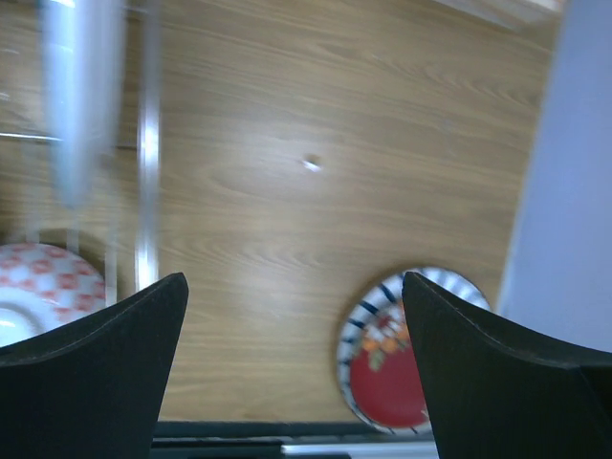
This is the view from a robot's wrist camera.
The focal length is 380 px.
How far off is the red striped-rim plate located at [402, 355] from the pink-patterned bowl located at [38, 288]? roughly 35.3 cm
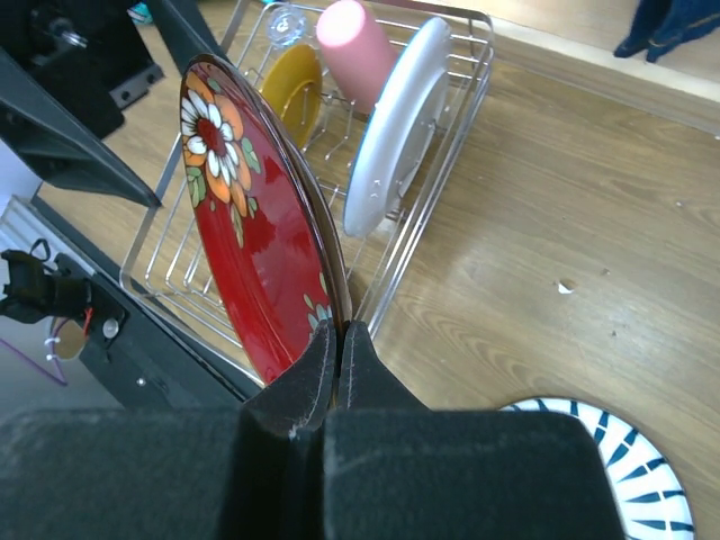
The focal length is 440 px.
How far off is the surface at [20, 496] from the plate located at [248, 248]? roughly 19.3 cm
